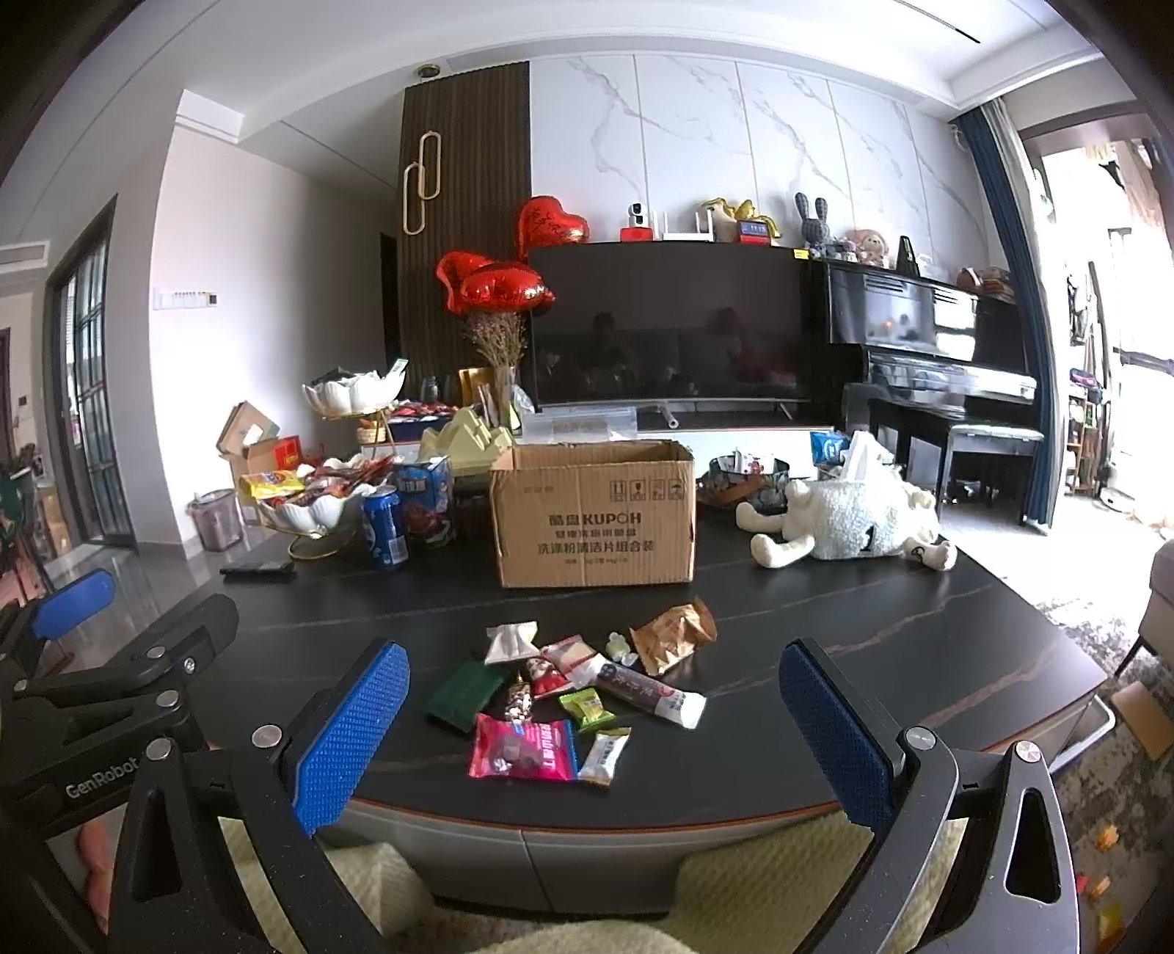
Query: Which is more compact in actual size, the open brown cardboard box @ (594, 514) or the brown crinkled packet @ (672, 635)?
A: the open brown cardboard box B: the brown crinkled packet
Result: B
Query: If the long dark-and-white bar wrapper were picked up and set down at the dark green flat packet @ (461, 694), which way would it have moved across the image: left or right?
A: left B: right
Result: A
Query: Which side of the image would the dark green flat packet @ (461, 694) move toward on its way to the brown crinkled packet @ (672, 635), the left or the right?
A: left B: right
Result: B
Query: To get to the pink glossy packet @ (525, 748), does the open brown cardboard box @ (594, 514) need to travel up or down in the frame?
A: up B: down
Result: B
Query: The open brown cardboard box @ (594, 514) is fixed. To meet it, should the pink glossy packet @ (525, 748) go farther from the camera or closer to the camera? Select one of those two.
A: farther B: closer
Result: A
Query: If the dark green flat packet @ (461, 694) were slid to the open brown cardboard box @ (594, 514), which way would it move in the image, down or up?
A: up B: down
Result: A
Query: The long dark-and-white bar wrapper doesn't move, so does the open brown cardboard box @ (594, 514) have to travel farther from the camera or closer to the camera to get to it?
A: closer B: farther
Result: A
Query: Given the location of the brown crinkled packet @ (672, 635), what camera-frame translation (left/right, up/down, forward/back) would bring the open brown cardboard box @ (594, 514) to it?
A: left: 7.1 centimeters / up: 10.9 centimeters / back: 10.7 centimeters B: right: 7.1 centimeters / up: 10.9 centimeters / back: 10.7 centimeters C: left: 7.1 centimeters / down: 10.9 centimeters / back: 10.7 centimeters D: right: 7.1 centimeters / down: 10.9 centimeters / back: 10.7 centimeters
Result: D
